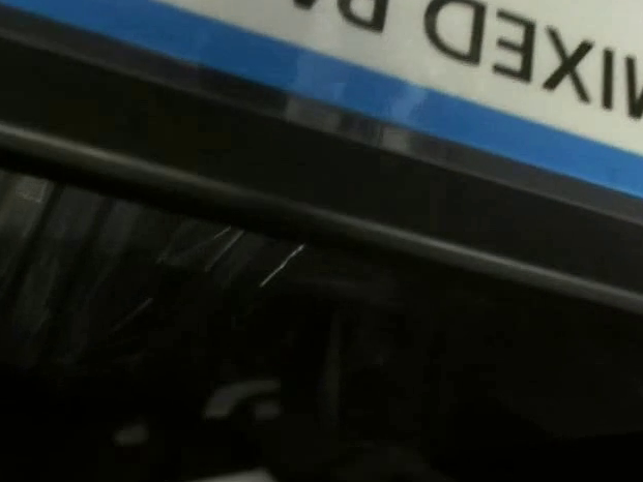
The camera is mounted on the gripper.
d(point (458, 267), point (584, 396)) (meters)	0.241
depth to point (458, 267) (meters)	0.158
Euclidean point (459, 280)–point (378, 22) (meters)	0.060
point (281, 148) observed depth (meters)	0.152
point (378, 22) observed depth (meters)	0.167
